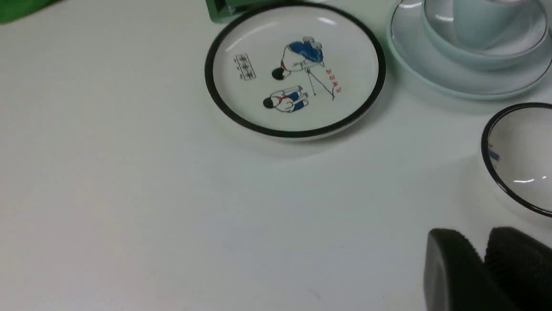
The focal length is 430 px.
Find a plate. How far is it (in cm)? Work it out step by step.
Location: (296, 62)
Endpoints: (205, 62), (384, 78)
Apparent size = sqrt((384 - 205)^2 + (78 - 62)^2) = 180 px
Real size ≈ 18.8 cm
Depth = focal length * real size / apparent size = 430 * 18.8 / 180 = 44.9 cm
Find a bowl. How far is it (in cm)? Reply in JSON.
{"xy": [546, 147], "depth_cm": 39.4}
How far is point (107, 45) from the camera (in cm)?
50.4
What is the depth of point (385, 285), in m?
0.35
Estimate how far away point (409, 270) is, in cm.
35.9
